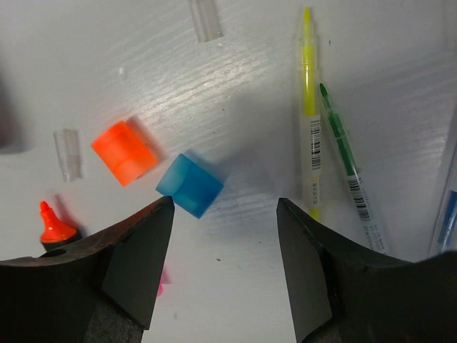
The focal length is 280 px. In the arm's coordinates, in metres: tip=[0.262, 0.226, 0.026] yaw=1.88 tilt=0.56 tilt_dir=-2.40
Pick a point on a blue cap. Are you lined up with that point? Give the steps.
Blue cap: pixel (193, 187)
Spot straight below the gripper: (231, 194)
Gap right in the image ≈ -0.019 m
Gap up in the image ≈ 0.006 m
Image right, in the arm's axes = (cos(yaw), sin(yaw)) = (cos(1.88), sin(1.88)) = (-0.304, 0.953)
Image up, in the arm's axes = (-sin(yaw), cos(yaw)) = (-0.953, -0.304)
Move = gap right × image right + gap up × image up = -0.019 × (-0.304, 0.953) + 0.006 × (-0.953, -0.304) = (0.000, -0.020) m
Target = tip + move = (0.262, 0.226) + (0.000, -0.020) = (0.262, 0.206) m
Length of the move = √(0.000² + (-0.020)²) = 0.02000 m
Lined up (within 0.02 m)? 0.02000 ≥ 0.02, so no
